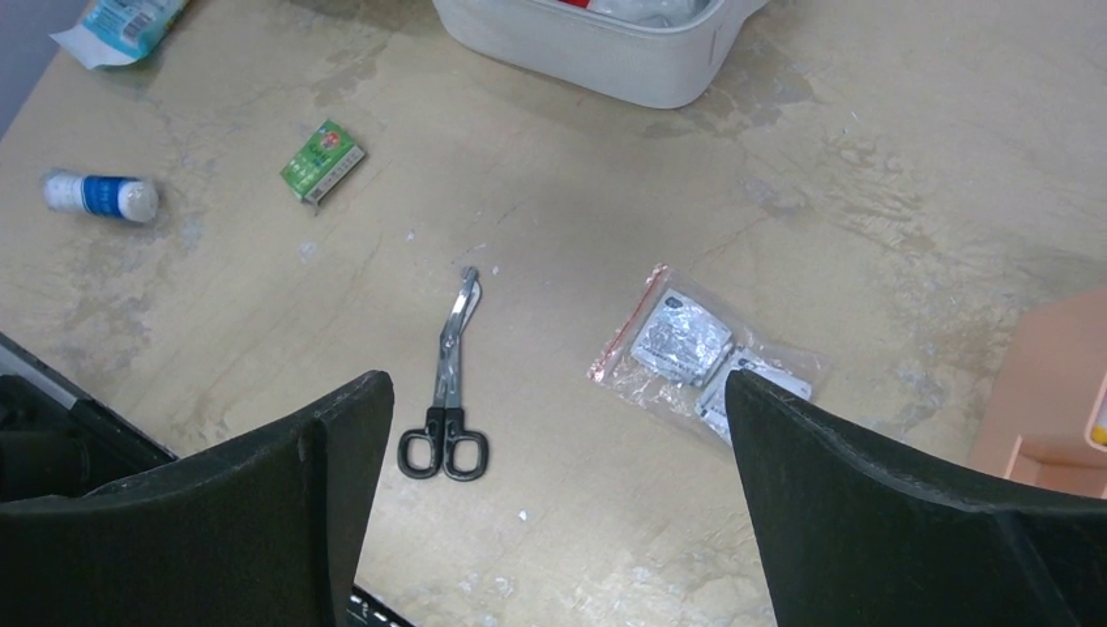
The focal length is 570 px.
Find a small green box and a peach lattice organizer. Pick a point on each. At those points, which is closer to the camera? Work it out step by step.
Small green box: pixel (328, 156), depth ≈ 41.7 cm
Peach lattice organizer: pixel (1035, 447), depth ≈ 27.7 cm
Compare the depths: 27.7 < 41.7
Answer: peach lattice organizer
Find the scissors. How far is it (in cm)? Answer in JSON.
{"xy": [444, 431], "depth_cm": 38.2}
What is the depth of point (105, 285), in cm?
45.8
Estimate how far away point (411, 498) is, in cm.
38.1
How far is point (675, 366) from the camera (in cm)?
36.1
